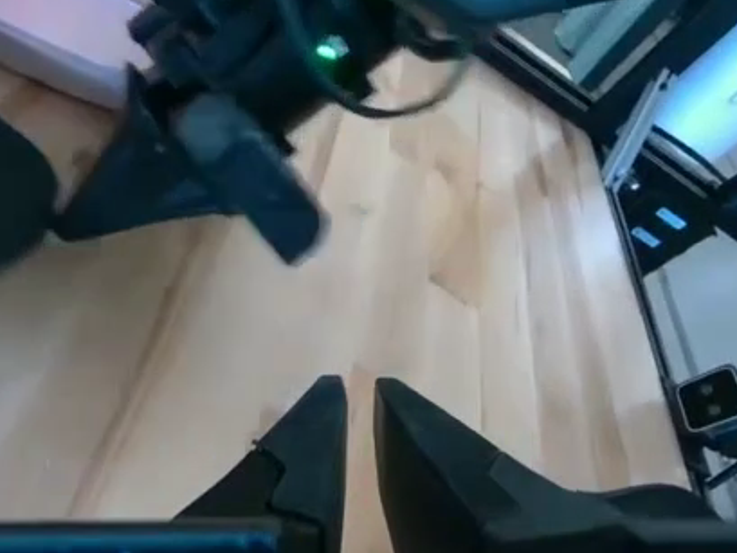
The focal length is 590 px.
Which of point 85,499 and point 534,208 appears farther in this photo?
point 534,208

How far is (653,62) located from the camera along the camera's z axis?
702 mm

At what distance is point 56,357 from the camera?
0.22 metres

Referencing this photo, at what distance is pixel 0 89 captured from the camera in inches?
11.17

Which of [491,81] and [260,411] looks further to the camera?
[491,81]

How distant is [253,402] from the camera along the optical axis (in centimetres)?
25.2

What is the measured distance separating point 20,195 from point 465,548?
23.0cm

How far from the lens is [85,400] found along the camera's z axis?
0.694 ft

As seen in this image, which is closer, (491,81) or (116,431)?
(116,431)

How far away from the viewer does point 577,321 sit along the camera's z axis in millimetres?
470

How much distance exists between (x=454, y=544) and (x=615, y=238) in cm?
59.9

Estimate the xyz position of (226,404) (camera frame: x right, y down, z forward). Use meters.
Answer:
(-0.061, 0.055, 0.243)

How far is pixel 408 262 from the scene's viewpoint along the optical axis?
0.39 metres

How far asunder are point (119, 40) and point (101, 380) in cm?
20.3

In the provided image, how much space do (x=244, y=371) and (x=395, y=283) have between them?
0.14 m

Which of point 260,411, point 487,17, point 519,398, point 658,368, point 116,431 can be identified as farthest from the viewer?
point 658,368

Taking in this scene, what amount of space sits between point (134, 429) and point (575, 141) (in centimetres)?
63.4

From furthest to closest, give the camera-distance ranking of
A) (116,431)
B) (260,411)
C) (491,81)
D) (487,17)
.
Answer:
(491,81)
(260,411)
(116,431)
(487,17)

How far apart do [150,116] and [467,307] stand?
0.25 meters

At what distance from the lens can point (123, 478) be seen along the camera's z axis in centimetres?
20.2

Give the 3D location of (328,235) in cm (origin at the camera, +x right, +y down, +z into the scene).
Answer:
(-2.5, -2.5, 36.1)

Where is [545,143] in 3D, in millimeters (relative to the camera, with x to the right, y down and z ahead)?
(187, -143, 656)

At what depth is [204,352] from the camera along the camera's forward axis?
0.25 meters
